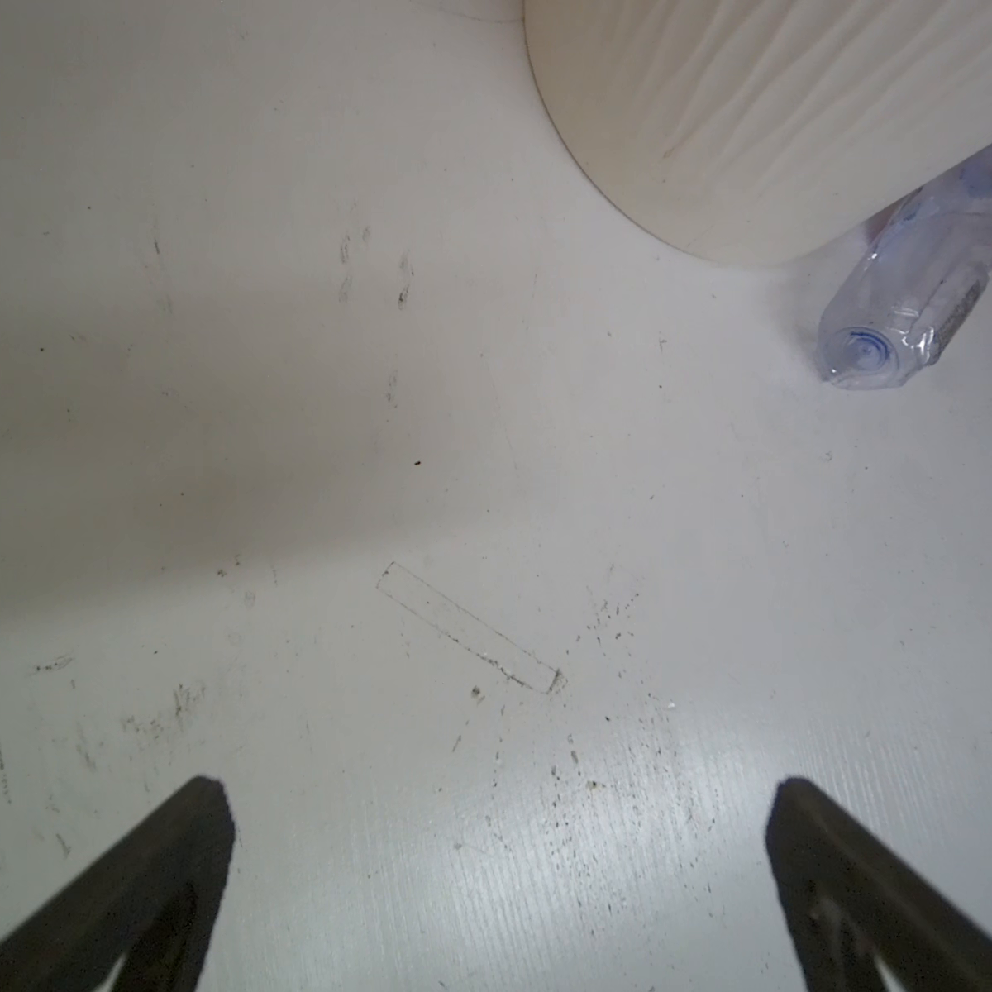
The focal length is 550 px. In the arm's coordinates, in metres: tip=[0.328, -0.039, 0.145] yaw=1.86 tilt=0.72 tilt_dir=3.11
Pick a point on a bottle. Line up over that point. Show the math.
Bottle: pixel (897, 312)
Spot straight below the gripper: (413, 701)
Offset right in the image ≈ 0.207 m
Offset up in the image ≈ 0.155 m
Image right, in the arm's axes = (cos(yaw), sin(yaw)) = (cos(1.86), sin(1.86)) = (-0.285, 0.958)
Image up, in the arm's axes = (-sin(yaw), cos(yaw)) = (-0.958, -0.285)
Move = offset right · image right + offset up · image up = 0.207 · (-0.285, 0.958) + 0.155 · (-0.958, -0.285) = (-0.207, 0.154) m
Goal = tip + move = (0.328, -0.039) + (-0.207, 0.154) = (0.121, 0.115) m
Distance to move = √((-0.207)² + 0.154²) = 0.258 m
Lined up to begin with (within 0.02 m)? 0.258 ≥ 0.02, so no
